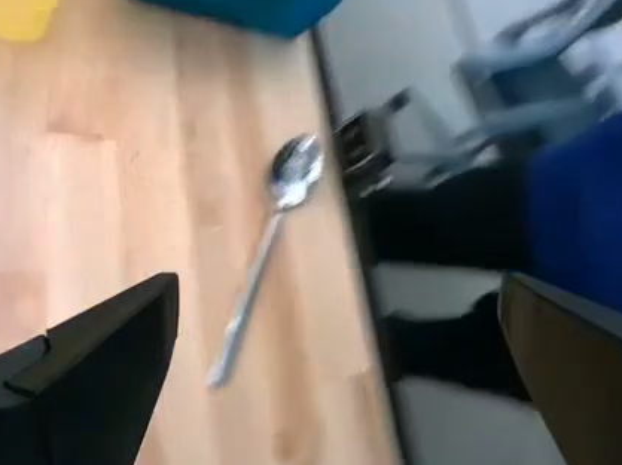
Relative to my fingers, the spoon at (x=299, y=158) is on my left.
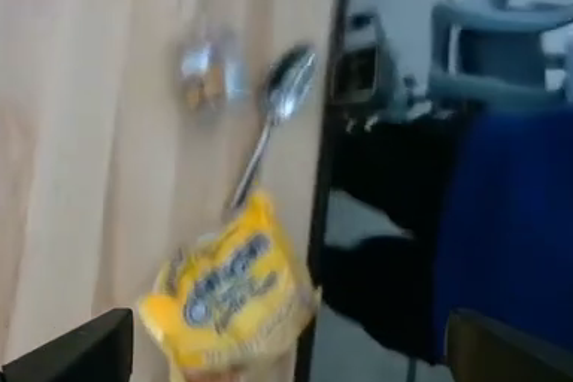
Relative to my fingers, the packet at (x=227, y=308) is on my left.
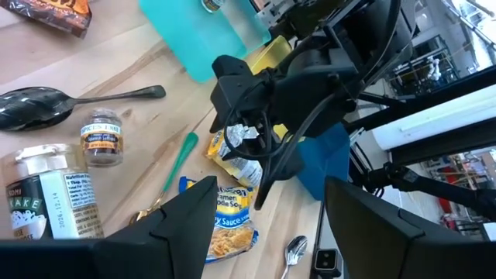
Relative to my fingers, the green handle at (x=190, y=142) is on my left.
